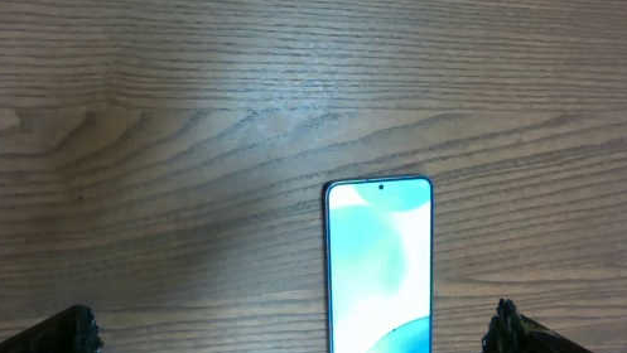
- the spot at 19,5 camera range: 0.217 metres
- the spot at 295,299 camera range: 0.276 metres
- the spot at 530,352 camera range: 0.083 metres
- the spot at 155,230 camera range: 0.248 metres
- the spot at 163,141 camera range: 0.243 metres
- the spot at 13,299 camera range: 0.233 metres
